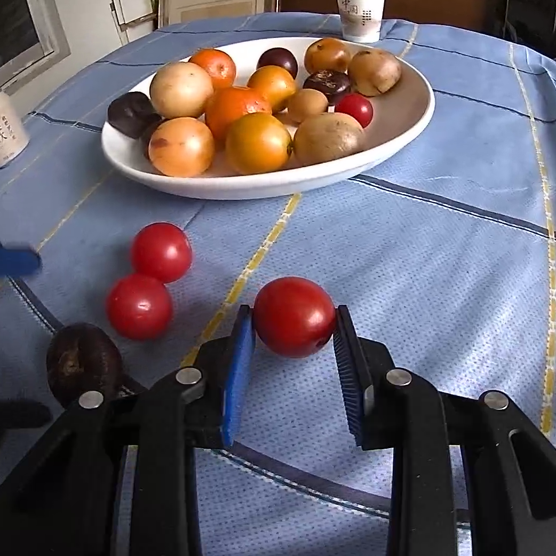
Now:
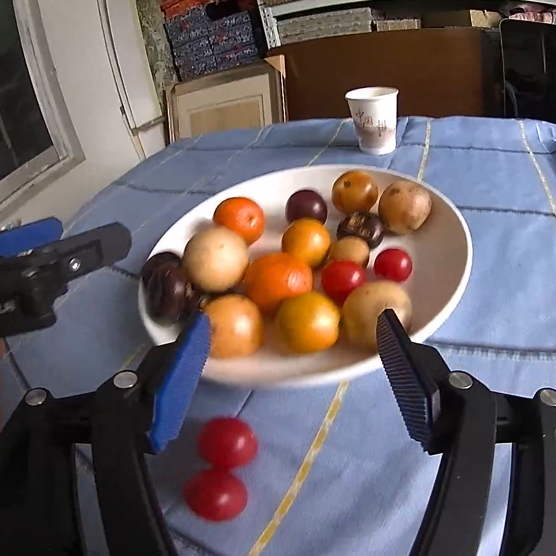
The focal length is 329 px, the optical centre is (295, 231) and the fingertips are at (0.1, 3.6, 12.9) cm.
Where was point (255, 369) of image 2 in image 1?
[201, 182]
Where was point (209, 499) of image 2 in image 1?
[127, 303]
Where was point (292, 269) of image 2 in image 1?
[251, 99]
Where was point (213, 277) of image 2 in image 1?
[172, 102]
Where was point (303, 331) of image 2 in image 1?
[252, 143]
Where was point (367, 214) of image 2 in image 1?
[336, 71]
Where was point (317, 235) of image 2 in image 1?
[282, 79]
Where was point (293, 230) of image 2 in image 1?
[259, 73]
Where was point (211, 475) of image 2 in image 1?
[135, 278]
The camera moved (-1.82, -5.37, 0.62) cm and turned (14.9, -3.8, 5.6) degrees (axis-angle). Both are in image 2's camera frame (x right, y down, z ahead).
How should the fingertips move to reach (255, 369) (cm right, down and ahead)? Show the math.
Same point in image 1: (201, 182)
Lens distortion: too large to triangulate
Depth by eye ≈ 17.9 cm
Right of the camera ≈ -2.3 cm
Down from the camera ≈ 8.0 cm
From the fingertips = (right, down, depth) − fingertips = (-2.3, 8.0, 17.9) − (0.1, 3.6, 12.9) = (-2.4, 4.4, 5.0) cm
Between the fingers? no
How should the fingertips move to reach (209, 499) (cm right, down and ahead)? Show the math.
Same point in image 1: (127, 303)
Lens distortion: too large to triangulate
Depth by eye ≈ 10.7 cm
Right of the camera ≈ -3.9 cm
Down from the camera ≈ 12.0 cm
From the fingertips = (right, down, depth) − fingertips = (-3.9, 12.0, 10.7) − (0.1, 3.6, 12.9) = (-4.0, 8.4, -2.2) cm
Between the fingers? no
